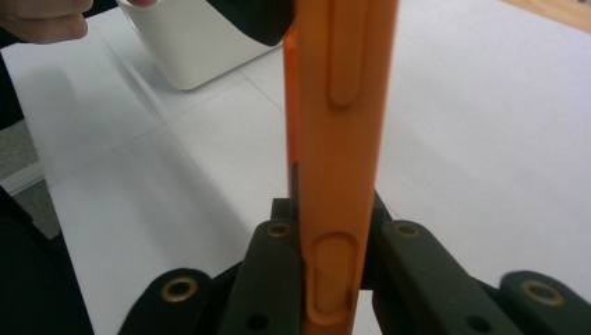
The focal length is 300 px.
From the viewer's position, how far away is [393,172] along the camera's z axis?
0.235 m

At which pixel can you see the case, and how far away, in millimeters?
(335, 140), 57 millimeters

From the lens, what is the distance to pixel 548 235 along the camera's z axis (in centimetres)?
19.9

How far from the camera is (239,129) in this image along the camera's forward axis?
272 millimetres

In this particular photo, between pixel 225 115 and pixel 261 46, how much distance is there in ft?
0.293

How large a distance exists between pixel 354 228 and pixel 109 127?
29.4 centimetres

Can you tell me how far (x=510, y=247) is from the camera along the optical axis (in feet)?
0.643

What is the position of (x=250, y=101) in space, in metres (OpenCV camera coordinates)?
(-0.043, -0.063, 0.291)

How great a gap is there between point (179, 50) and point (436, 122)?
23.3 cm

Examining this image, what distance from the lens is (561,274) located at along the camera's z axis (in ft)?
0.607

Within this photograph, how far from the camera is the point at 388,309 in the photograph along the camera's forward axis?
0.073 metres

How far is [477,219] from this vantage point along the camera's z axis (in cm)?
20.8

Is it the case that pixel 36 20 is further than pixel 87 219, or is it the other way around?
pixel 87 219

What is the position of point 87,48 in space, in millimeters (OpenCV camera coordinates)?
(-250, -143, 362)

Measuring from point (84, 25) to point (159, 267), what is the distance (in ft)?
0.502

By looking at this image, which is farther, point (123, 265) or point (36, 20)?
point (123, 265)

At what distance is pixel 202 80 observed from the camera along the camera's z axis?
0.302 m

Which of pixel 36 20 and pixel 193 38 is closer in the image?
pixel 36 20
